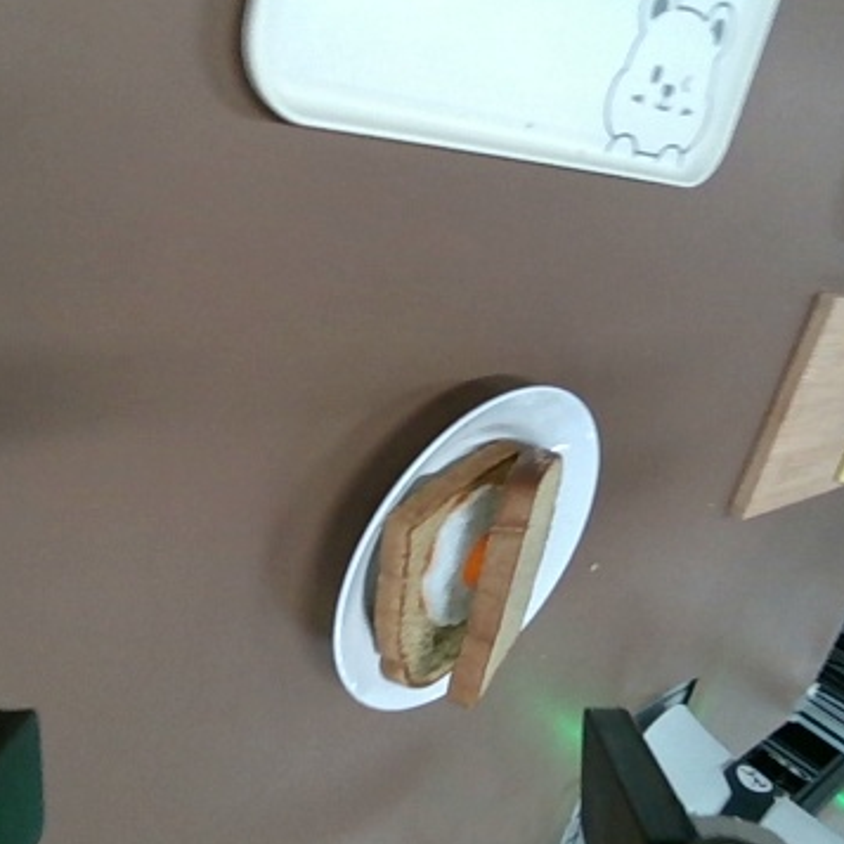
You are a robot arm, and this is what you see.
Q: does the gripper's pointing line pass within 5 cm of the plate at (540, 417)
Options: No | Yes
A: No
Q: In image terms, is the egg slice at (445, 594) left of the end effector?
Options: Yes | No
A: No
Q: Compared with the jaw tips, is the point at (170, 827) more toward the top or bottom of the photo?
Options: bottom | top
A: bottom
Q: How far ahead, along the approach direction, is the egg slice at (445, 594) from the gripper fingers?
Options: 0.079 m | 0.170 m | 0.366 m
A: 0.366 m
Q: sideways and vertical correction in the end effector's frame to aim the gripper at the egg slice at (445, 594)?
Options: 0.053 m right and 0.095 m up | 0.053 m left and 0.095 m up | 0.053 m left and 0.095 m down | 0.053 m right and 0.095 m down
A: 0.053 m right and 0.095 m down
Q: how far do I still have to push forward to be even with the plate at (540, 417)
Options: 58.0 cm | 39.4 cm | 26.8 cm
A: 39.4 cm
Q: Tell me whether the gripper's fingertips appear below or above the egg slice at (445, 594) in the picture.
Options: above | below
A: below
